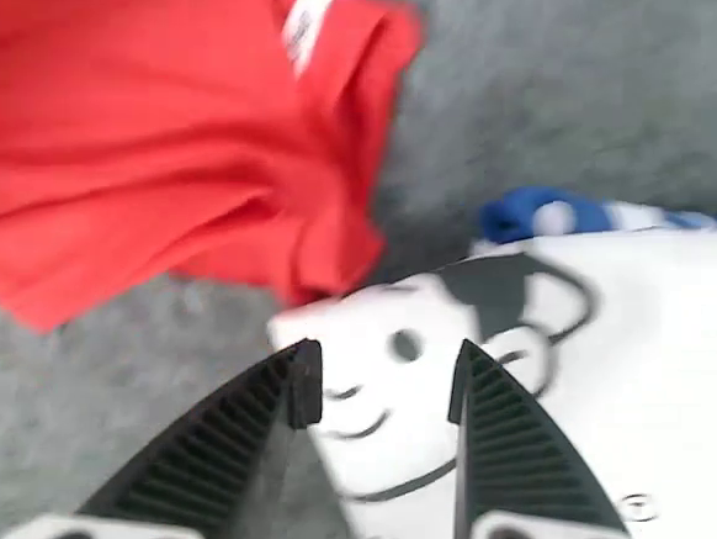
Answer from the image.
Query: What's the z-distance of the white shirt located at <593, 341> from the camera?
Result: 0.150 m
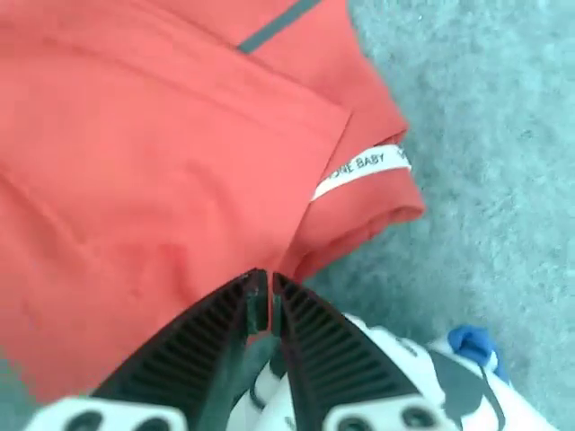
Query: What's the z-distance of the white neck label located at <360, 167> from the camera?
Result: 0.170 m
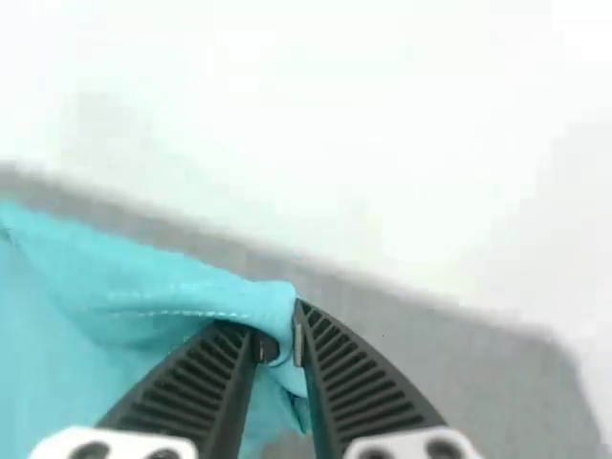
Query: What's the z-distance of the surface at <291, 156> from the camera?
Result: 0.479 m
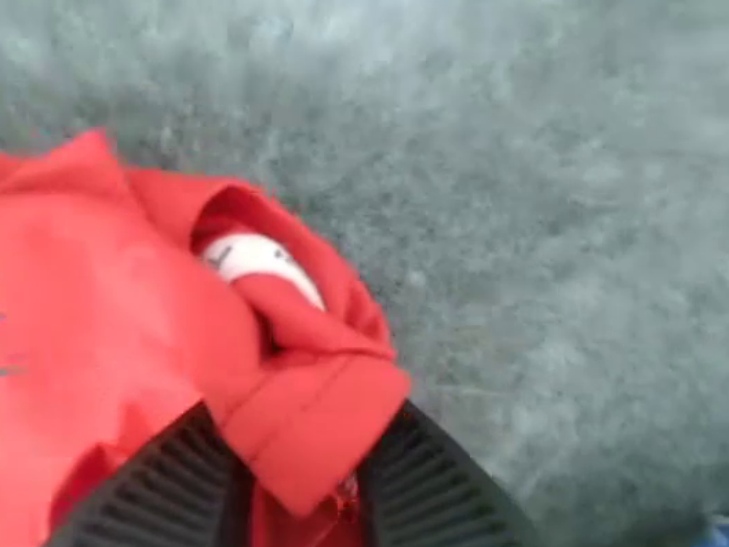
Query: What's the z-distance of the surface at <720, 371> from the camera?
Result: 0.154 m
